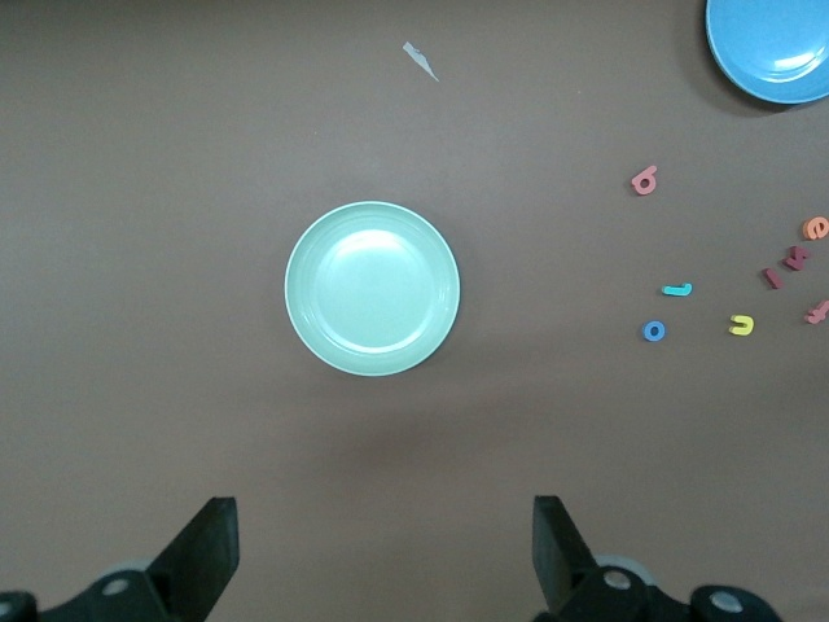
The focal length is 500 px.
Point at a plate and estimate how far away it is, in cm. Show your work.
Pixel: (372, 281)
Endpoints: (285, 288), (459, 288)
Size in pixels = 459 - 285 = 174 px
Real size: about 19.6 cm
Depth = focal length * real size / size in pixels = 500 * 19.6 / 174 = 56.3 cm
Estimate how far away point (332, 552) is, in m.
0.633
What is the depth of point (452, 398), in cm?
61.0
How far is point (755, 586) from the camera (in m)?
0.648
